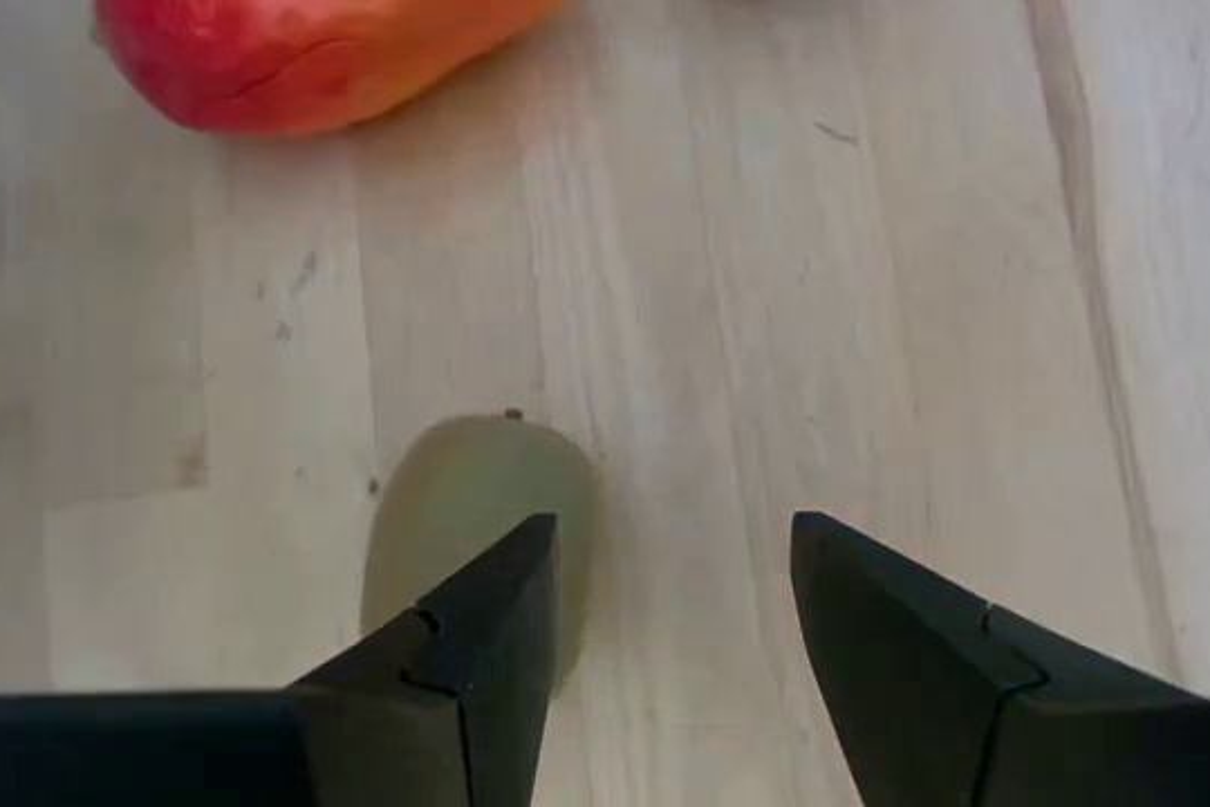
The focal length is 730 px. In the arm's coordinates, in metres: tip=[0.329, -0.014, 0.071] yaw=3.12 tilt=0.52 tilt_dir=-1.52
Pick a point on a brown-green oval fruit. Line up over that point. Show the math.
Brown-green oval fruit: at (491, 469)
Where the gripper would land: (659, 535)
Gap right in the picture ≈ -0.036 m
Gap up in the picture ≈ 0.015 m
Picture right, in the arm's axes = (cos(yaw), sin(yaw)) = (cos(3.12), sin(3.12)) = (-1.000, 0.022)
Picture up, in the arm's axes = (-sin(yaw), cos(yaw)) = (-0.022, -1.000)
Move = gap right · picture right + gap up · picture up = -0.036 · (-1.000, 0.022) + 0.015 · (-0.022, -1.000) = (0.036, -0.016) m
Goal = tip + move = (0.329, -0.014) + (0.036, -0.016) = (0.365, -0.030) m
Length of the move = √(0.036² + (-0.016)²) = 0.039 m
Lined up before moving (within 0.02 m)? 0.039 ≥ 0.02, so no
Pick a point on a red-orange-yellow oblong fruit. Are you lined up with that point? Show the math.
Red-orange-yellow oblong fruit: at (247, 66)
Where the gripper would land: (659, 535)
Gap right in the picture ≈ -0.089 m
Gap up in the picture ≈ 0.102 m
Picture right, in the arm's axes = (cos(yaw), sin(yaw)) = (cos(3.12), sin(3.12)) = (-1.000, 0.022)
Picture up, in the arm's axes = (-sin(yaw), cos(yaw)) = (-0.022, -1.000)
Move = gap right · picture right + gap up · picture up = -0.089 · (-1.000, 0.022) + 0.102 · (-0.022, -1.000) = (0.087, -0.104) m
Goal = tip + move = (0.329, -0.014) + (0.087, -0.104) = (0.416, -0.118) m
Length of the move = √(0.087² + (-0.104)²) = 0.136 m
Lined up (within 0.02 m)? 0.136 ≥ 0.02, so no
